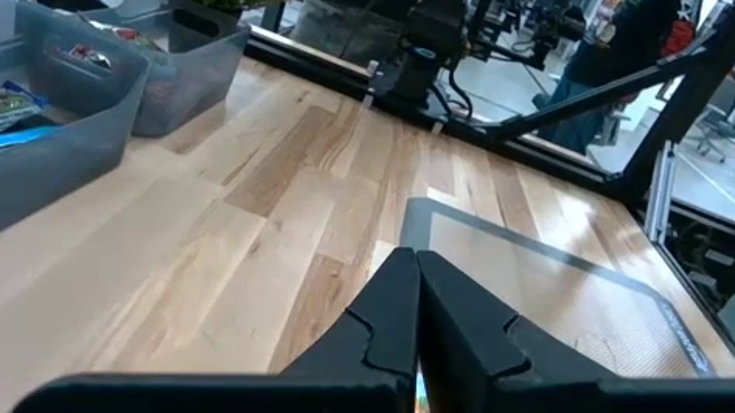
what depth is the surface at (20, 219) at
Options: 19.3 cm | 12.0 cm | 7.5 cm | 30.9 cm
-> 30.9 cm
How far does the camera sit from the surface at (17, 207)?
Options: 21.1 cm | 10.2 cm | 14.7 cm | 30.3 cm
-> 30.3 cm
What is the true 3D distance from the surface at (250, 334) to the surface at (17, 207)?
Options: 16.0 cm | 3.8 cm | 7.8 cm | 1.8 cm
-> 16.0 cm
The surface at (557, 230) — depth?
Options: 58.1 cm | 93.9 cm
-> 58.1 cm
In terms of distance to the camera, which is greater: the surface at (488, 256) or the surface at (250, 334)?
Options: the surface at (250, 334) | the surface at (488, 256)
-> the surface at (488, 256)
